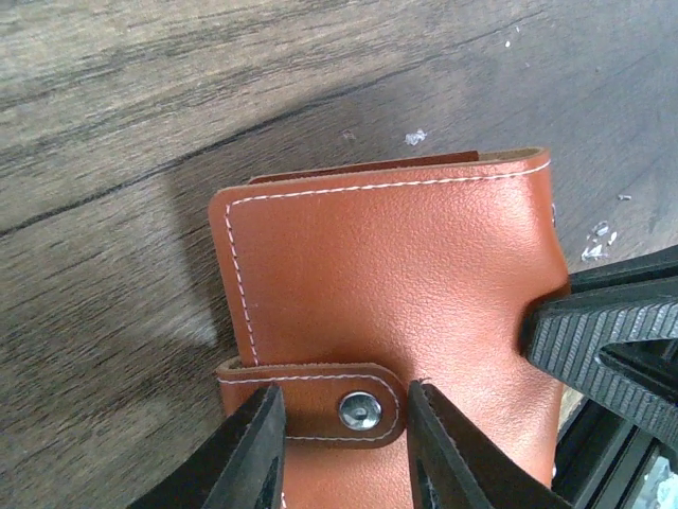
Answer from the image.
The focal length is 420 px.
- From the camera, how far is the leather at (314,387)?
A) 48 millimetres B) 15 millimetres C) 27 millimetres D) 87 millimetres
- D)
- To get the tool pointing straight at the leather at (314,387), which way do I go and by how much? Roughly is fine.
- Left: 7 millimetres and up: 10 millimetres.
